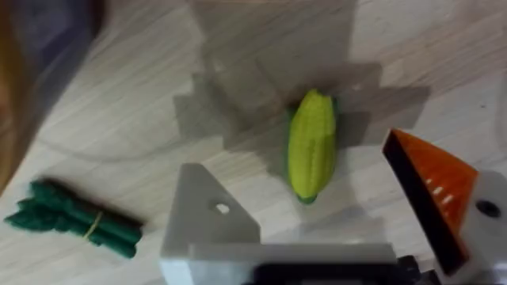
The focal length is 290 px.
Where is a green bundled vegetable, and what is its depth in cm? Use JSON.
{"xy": [75, 222], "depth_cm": 22.0}
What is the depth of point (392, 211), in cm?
26.2
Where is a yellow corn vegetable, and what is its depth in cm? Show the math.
Pixel: (311, 146)
Opposite edges: (289, 145), (336, 148)
Size in the image = sqrt((336 - 289)**2 + (148 - 145)**2) = 47 px
Actual size ~ 3.2 cm
Depth = focal length * actual size / size in the image = 290 * 3.2 / 47 = 19.7 cm
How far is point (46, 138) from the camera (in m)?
0.194
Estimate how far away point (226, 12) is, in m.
0.167
